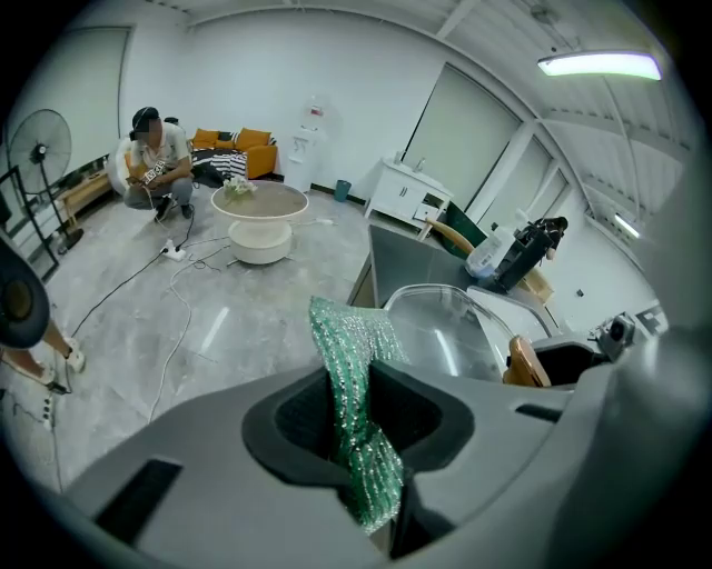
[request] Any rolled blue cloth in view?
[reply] no
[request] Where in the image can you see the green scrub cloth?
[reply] column 358, row 378
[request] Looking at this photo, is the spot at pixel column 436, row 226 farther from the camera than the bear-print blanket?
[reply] I can't see the bear-print blanket here.
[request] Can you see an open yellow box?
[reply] no
